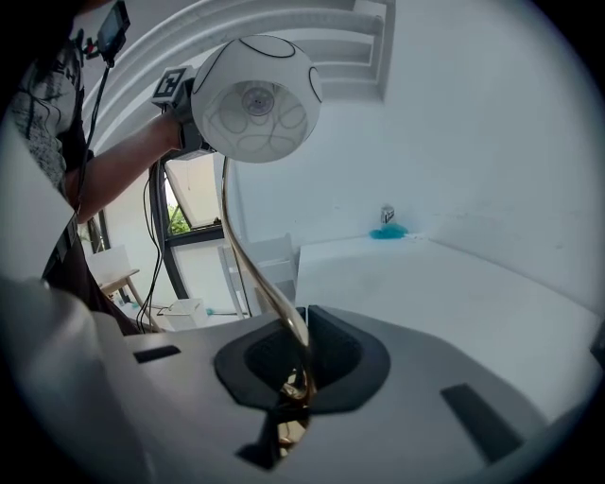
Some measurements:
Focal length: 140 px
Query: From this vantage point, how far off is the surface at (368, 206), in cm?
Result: 74.2 cm
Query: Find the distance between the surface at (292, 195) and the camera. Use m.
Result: 0.733 m
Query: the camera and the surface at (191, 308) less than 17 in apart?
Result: no
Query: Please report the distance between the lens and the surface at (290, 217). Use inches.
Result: 29.9 in
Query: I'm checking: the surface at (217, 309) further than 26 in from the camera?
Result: yes
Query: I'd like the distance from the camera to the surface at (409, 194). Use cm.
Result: 69.6 cm
